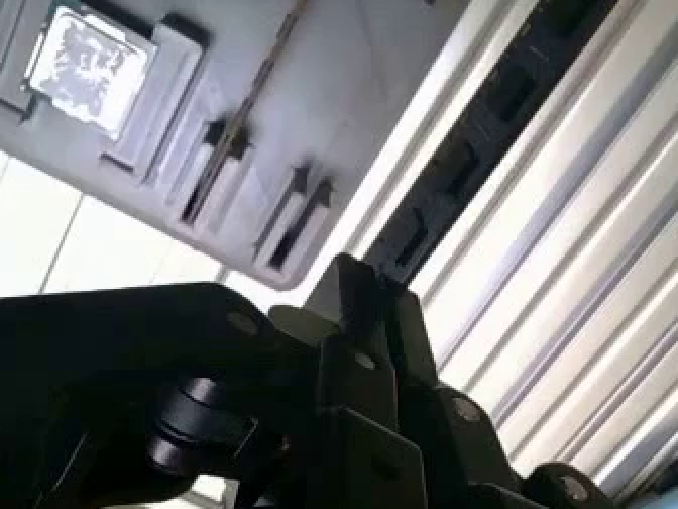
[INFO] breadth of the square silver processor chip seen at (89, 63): 3.5 cm.
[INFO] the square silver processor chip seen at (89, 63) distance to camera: 26.9 cm.
